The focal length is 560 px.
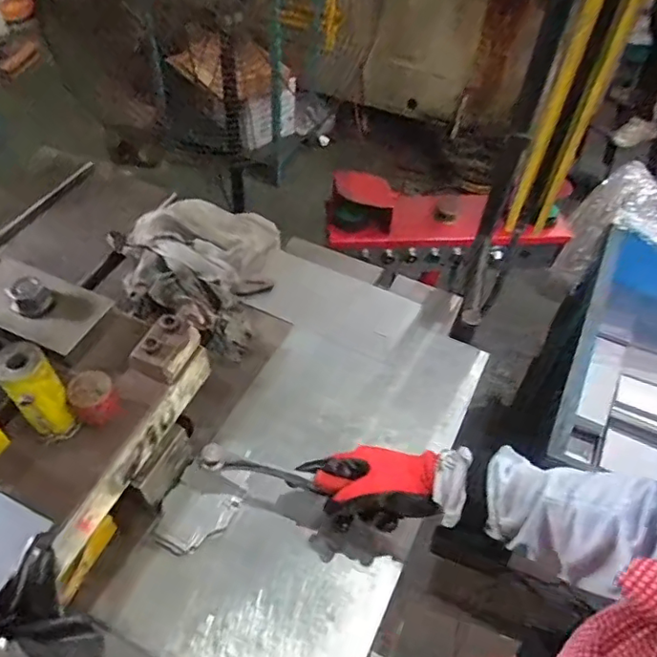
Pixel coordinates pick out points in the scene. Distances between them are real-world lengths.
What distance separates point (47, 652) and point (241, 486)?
0.952 ft

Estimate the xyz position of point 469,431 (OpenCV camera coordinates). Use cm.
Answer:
(40.3, 29.3, 159.2)

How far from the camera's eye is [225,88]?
1488mm

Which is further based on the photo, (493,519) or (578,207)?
(578,207)

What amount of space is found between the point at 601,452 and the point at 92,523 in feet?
4.250

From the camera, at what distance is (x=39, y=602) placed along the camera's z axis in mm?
384

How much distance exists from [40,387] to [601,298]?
4.875 feet

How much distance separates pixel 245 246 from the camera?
843 millimetres

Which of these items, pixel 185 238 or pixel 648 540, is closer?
pixel 648 540

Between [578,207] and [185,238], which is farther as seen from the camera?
[578,207]

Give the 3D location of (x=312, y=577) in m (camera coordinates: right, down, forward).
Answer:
(-0.016, 0.259, 0.581)

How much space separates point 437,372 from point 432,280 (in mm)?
687

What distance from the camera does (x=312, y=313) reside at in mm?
804

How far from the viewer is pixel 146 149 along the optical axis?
2380mm

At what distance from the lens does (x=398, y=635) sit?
130.5cm

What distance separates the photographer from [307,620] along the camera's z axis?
557 millimetres

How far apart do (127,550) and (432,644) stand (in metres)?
0.985

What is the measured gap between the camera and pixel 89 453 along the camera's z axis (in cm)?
51.1

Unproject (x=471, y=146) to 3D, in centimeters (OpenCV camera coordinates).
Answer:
(70.9, -90.4, 276.6)

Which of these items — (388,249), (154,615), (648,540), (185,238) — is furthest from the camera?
(388,249)

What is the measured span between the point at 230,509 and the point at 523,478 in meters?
0.308

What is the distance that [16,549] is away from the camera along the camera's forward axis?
1.274 feet

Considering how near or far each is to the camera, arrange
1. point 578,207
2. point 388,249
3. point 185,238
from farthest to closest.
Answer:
1. point 578,207
2. point 388,249
3. point 185,238
